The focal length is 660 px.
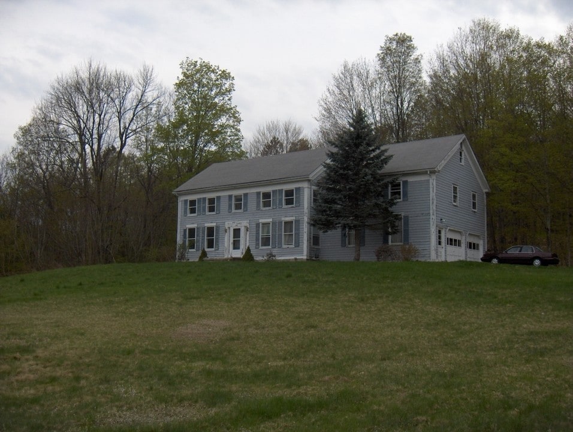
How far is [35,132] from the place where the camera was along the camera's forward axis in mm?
50562

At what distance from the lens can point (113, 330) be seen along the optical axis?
18062 millimetres

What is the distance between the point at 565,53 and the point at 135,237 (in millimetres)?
31684

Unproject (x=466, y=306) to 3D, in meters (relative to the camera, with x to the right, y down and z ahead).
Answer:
(5.50, 2.78, 20.23)

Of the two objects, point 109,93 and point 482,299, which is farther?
point 109,93

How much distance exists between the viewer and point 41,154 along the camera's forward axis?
163 ft

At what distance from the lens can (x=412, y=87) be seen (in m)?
51.6

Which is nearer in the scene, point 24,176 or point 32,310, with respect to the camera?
point 32,310

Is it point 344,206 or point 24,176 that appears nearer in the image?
point 344,206

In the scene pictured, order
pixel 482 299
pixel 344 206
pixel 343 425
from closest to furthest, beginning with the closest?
pixel 343 425
pixel 482 299
pixel 344 206

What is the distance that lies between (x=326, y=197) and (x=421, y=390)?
74.4ft

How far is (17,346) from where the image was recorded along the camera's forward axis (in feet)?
51.8

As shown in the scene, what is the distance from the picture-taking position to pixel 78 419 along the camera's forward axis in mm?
10328

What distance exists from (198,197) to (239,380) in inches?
1186

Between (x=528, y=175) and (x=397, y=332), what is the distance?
23.8 m

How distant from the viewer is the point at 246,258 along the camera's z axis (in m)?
36.0

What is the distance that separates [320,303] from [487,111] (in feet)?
89.0

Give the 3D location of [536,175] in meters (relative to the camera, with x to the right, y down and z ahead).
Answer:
(14.08, -2.28, 37.16)

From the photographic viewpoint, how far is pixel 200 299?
22984mm

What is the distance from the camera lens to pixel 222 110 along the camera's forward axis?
179 ft

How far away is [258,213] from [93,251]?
1425 cm

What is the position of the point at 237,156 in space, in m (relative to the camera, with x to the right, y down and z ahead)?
(-4.11, -4.95, 54.84)

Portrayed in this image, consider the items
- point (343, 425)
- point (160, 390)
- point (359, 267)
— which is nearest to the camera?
point (343, 425)
